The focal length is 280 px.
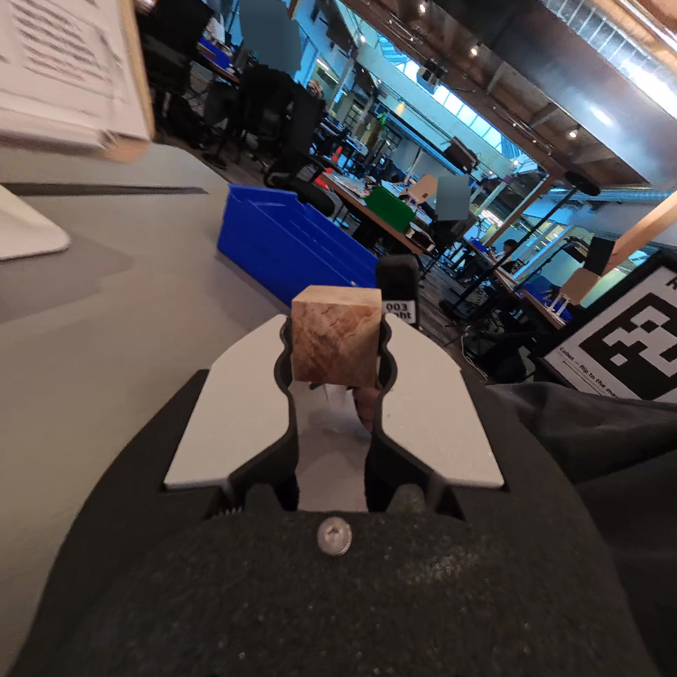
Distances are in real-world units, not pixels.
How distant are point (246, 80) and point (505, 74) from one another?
14.734 feet

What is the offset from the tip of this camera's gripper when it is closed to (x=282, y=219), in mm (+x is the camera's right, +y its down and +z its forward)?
(-116, -237, 448)

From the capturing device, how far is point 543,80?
3058 millimetres

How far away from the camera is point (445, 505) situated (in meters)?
0.063

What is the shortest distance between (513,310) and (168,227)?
3.912 m

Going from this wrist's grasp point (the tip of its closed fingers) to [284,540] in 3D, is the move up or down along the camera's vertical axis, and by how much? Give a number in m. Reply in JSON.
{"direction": "down", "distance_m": 0.044}

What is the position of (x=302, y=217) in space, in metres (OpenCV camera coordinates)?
(-0.075, -0.252, 0.589)

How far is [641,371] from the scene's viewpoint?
545mm

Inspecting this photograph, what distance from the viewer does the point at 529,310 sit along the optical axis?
98.99 inches

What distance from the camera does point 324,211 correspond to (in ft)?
7.313

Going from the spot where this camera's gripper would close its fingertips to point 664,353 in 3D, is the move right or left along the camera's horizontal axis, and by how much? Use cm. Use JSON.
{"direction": "right", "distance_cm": 60.1}

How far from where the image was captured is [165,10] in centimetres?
190.5

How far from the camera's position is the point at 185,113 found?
2836 mm

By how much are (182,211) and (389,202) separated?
4.547 feet

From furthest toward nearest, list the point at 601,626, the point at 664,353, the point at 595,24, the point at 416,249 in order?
the point at 595,24 > the point at 416,249 > the point at 664,353 > the point at 601,626

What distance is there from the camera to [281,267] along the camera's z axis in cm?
43.3

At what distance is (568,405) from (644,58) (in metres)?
3.854

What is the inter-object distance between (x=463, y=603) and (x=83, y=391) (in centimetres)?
27.9

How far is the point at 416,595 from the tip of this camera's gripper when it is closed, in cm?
11.2

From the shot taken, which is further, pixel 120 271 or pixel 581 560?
pixel 120 271

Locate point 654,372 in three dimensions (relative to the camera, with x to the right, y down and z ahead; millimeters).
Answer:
(591, 63, 531)

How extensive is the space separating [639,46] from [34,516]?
4.284m

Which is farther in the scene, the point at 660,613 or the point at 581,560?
the point at 660,613

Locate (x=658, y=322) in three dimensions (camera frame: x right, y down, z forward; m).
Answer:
(0.600, -0.031, 0.532)

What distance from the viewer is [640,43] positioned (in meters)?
2.359

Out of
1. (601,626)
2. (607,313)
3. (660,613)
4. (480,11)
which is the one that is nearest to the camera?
(601,626)
